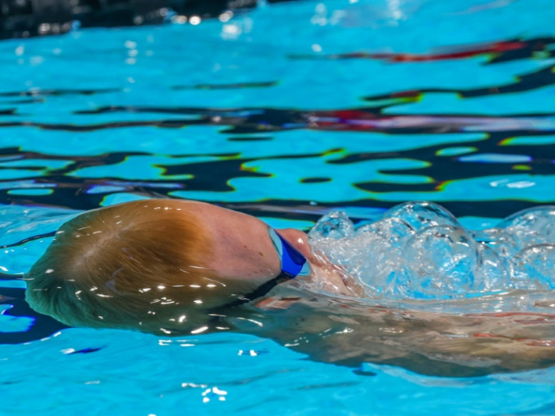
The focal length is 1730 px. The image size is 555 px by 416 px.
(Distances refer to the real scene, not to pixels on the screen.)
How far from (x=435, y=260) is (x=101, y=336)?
4.16ft

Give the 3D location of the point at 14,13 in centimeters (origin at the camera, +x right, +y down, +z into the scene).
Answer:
(-215, -159, 1412)

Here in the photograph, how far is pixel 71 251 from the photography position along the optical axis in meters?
4.45

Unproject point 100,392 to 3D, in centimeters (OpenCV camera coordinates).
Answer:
(-41, 43, 402)

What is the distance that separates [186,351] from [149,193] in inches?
108

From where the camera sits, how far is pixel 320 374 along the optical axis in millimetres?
4149

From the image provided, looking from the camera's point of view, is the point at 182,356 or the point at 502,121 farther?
the point at 502,121

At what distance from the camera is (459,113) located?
362 inches

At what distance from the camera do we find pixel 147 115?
939cm

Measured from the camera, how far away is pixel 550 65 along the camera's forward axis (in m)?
10.6

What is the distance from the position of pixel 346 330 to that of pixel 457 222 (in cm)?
131

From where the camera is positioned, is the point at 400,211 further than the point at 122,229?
Yes

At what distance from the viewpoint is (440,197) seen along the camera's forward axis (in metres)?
7.13

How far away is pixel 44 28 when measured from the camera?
548 inches

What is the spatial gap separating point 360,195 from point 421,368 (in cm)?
317

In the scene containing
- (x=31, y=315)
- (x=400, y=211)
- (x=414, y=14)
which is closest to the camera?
(x=31, y=315)

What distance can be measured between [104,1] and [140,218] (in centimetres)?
1047

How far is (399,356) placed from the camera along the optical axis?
4.18m

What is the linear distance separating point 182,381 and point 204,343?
296 millimetres

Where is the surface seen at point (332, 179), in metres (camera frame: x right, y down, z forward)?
(0.24, -0.13, 7.63)

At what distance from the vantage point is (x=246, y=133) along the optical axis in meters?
8.87

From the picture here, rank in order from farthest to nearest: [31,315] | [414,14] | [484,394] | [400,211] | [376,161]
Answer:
[414,14] → [376,161] → [400,211] → [31,315] → [484,394]
